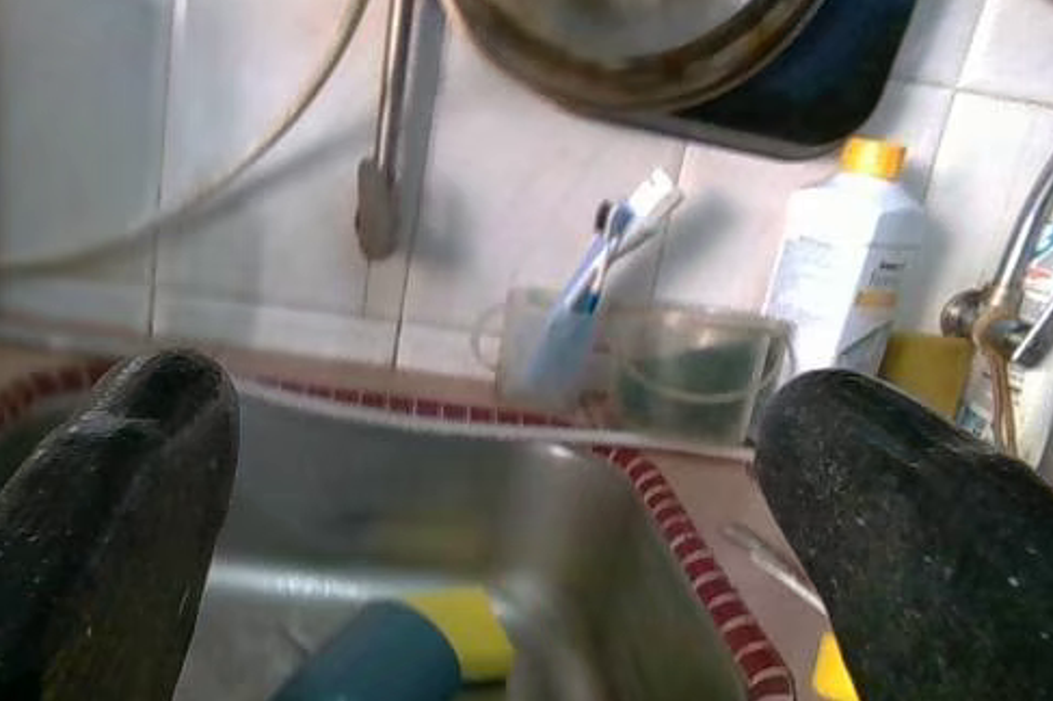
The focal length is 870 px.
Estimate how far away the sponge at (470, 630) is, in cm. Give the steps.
Physical size: about 7.8 cm
Endpoints: (439, 591), (506, 676)
Size in the image = sqrt((506 - 439)^2 + (676 - 591)^2) = 108 px
Distance = focal length * physical size / size in the image = 870 * 7.8 / 108 = 62.8 cm
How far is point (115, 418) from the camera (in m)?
0.080
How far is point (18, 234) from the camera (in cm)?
65.9
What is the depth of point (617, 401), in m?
0.614
